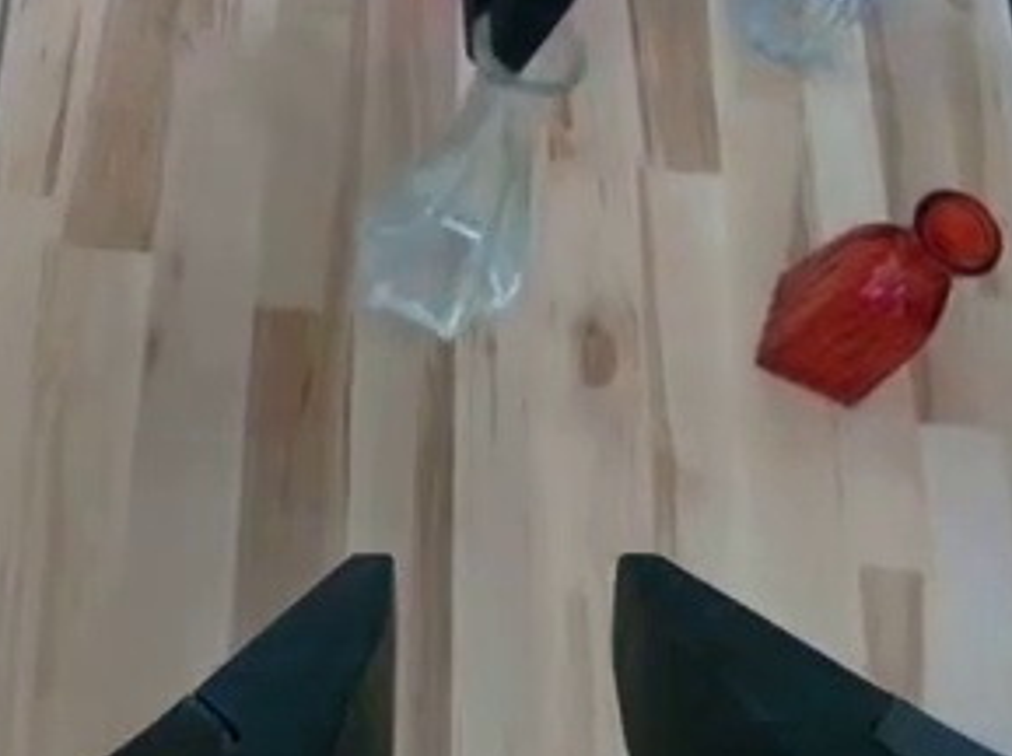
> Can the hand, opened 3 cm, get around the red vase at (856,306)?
No
